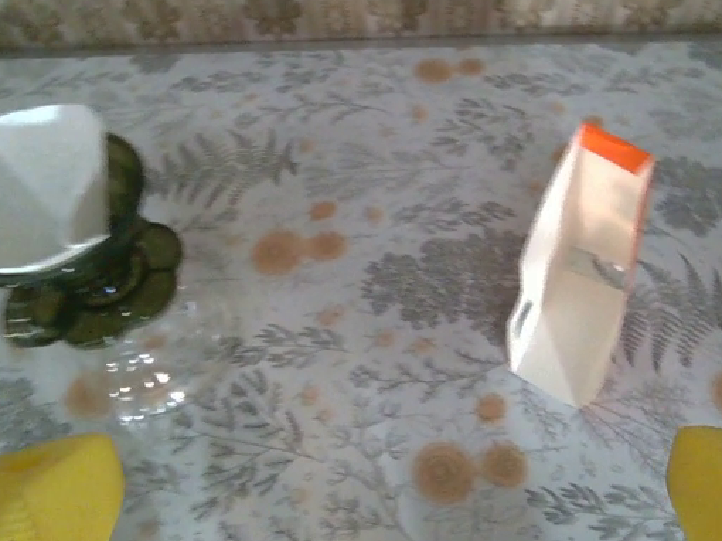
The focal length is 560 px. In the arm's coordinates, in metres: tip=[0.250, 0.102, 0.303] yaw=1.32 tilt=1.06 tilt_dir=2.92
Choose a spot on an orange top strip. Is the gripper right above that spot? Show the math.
Orange top strip: pixel (599, 142)
Going straight down, the gripper lands: below the image
Gap right in the image ~ 0.126 m
Gap up in the image ~ 0.233 m
Image right, in the arm's axes = (cos(yaw), sin(yaw)) = (cos(1.32), sin(1.32)) = (0.248, 0.969)
Image up, in the arm's axes = (-sin(yaw), cos(yaw)) = (-0.969, 0.248)
Move = gap right * image right + gap up * image up = 0.126 * (0.248, 0.969) + 0.233 * (-0.969, 0.248) = (-0.195, 0.180) m
Goal = tip + move = (0.250, 0.102) + (-0.195, 0.180) = (0.055, 0.282) m
Length of the move = sqrt((-0.195)**2 + 0.180**2) = 0.265 m
Lined up (within 0.02 m)? 0.265 >= 0.02, so no
